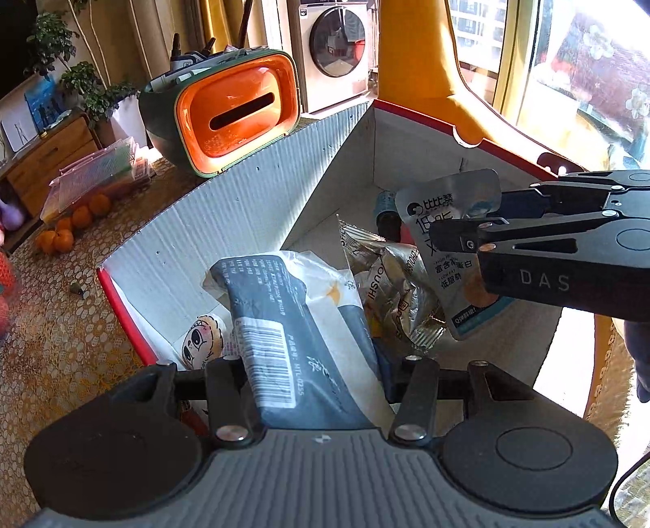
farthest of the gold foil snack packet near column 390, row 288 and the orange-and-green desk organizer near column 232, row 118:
The orange-and-green desk organizer.
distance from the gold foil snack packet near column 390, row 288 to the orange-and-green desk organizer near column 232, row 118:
0.29 meters.
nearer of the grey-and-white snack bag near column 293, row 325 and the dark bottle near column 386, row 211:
The grey-and-white snack bag.
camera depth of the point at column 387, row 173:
0.32 meters.
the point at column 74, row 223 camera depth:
0.34 meters.
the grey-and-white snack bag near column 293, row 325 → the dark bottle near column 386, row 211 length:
0.21 meters.
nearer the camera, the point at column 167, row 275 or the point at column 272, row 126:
The point at column 167, row 275.
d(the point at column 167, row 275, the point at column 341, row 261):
0.15 meters.
